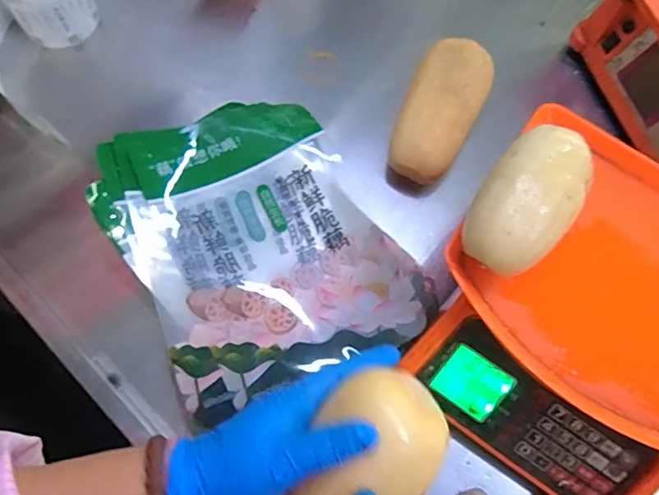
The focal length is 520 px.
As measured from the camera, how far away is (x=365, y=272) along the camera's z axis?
512 mm

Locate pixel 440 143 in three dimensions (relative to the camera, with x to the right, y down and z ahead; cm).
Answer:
(11.6, -10.8, 54.4)

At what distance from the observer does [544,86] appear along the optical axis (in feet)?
2.16

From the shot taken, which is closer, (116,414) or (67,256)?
(116,414)

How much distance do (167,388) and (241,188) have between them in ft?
0.69

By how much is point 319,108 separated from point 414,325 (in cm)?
67.1

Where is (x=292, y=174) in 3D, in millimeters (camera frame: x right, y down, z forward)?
(-38, -75, 543)

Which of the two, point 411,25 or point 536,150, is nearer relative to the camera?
point 536,150

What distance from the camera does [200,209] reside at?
529 millimetres

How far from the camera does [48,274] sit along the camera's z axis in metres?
0.90

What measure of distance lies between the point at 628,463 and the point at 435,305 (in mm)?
205

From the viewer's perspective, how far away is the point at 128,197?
1.676 ft

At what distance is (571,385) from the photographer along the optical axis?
16.19 inches

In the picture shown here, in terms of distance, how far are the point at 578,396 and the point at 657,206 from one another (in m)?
0.19

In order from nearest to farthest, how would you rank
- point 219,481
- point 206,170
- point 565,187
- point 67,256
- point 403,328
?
point 219,481
point 565,187
point 403,328
point 206,170
point 67,256

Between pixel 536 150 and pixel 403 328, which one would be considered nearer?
pixel 536 150

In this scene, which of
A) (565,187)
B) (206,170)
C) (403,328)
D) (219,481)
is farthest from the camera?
(206,170)

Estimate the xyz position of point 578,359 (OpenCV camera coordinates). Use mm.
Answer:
(196, 88, 411)

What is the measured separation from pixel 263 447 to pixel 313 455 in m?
0.03

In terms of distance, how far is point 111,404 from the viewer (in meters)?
0.49

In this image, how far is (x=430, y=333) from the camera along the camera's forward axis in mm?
462

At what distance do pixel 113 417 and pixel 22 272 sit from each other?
513 mm

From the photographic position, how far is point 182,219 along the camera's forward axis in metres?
0.52
